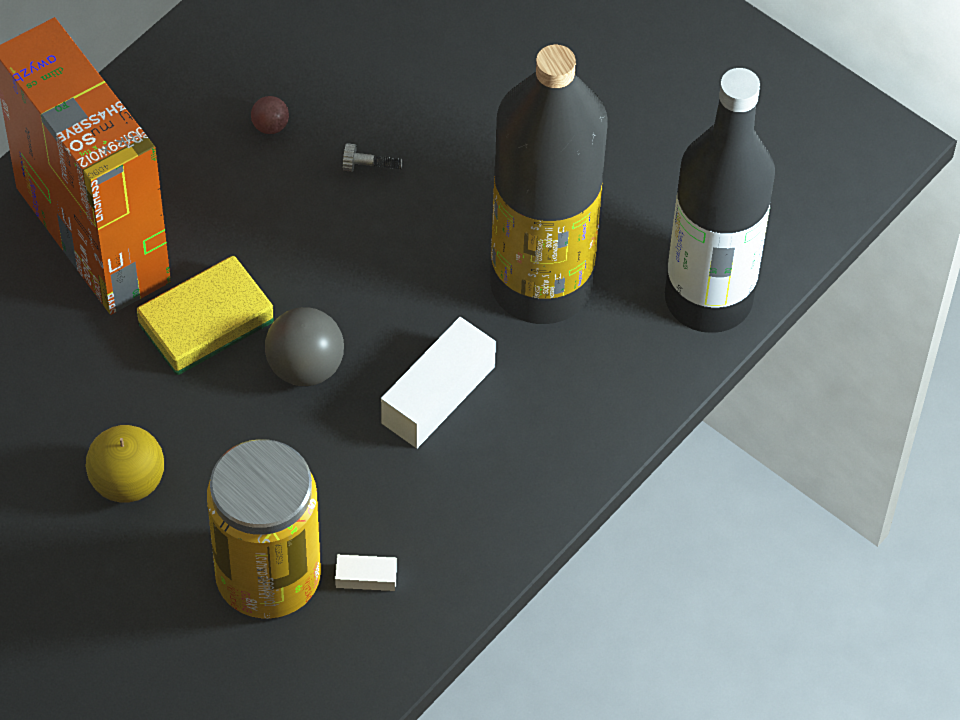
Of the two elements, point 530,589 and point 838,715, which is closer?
point 530,589

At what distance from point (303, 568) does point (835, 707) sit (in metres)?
1.048

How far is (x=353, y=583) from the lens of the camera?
2.569m

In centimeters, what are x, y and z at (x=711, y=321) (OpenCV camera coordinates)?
(19.5, -3.2, 269.7)

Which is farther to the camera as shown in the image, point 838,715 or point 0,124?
point 0,124

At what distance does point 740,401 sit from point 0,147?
93.5cm

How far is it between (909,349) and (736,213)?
2.191ft

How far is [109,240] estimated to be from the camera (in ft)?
8.599

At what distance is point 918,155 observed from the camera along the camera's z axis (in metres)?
2.813

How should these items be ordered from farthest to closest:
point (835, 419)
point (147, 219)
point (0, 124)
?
point (0, 124)
point (835, 419)
point (147, 219)

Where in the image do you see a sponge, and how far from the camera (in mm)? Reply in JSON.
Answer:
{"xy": [205, 315], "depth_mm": 2680}

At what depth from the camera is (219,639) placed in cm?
255.1

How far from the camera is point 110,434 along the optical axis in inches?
101.75

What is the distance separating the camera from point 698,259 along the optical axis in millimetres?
2625

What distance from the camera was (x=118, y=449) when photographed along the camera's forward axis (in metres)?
2.573

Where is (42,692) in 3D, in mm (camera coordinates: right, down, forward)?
(-344, 262, 2524)

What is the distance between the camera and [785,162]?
2806 mm

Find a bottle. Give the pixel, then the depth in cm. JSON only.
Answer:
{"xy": [721, 214], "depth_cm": 256.2}

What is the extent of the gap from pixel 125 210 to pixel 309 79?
30.5 cm
